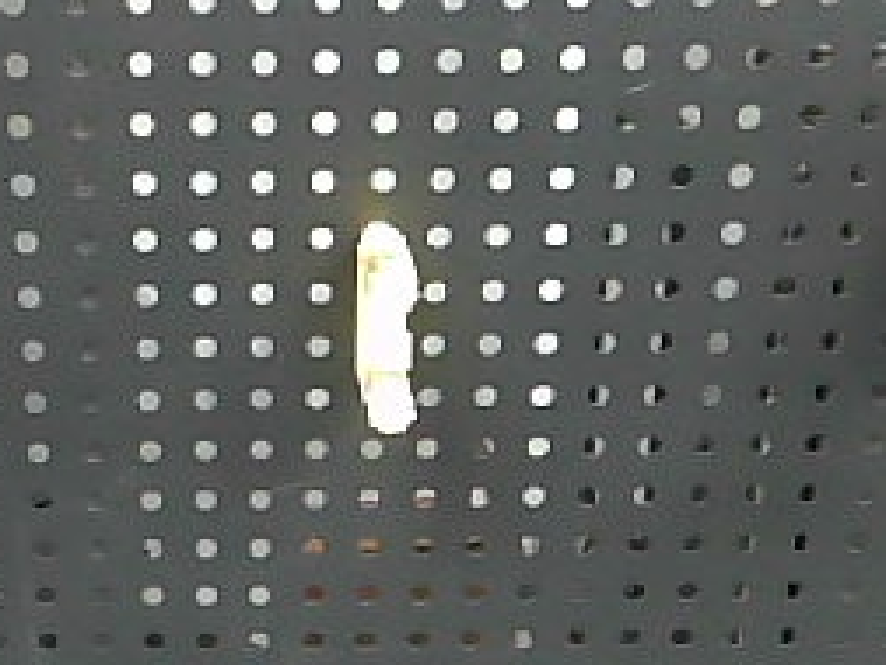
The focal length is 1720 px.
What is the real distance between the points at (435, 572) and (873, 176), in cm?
16.1
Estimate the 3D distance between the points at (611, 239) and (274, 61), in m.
0.10
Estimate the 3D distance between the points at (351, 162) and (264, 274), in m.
0.04
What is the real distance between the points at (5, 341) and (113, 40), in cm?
8.8
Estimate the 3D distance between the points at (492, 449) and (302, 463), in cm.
5.4
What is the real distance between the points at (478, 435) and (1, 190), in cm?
14.8
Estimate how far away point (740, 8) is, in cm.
43.8
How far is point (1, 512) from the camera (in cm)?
49.7
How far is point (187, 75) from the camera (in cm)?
44.2
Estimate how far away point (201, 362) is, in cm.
47.8
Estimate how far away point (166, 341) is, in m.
0.47
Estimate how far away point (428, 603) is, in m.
0.51
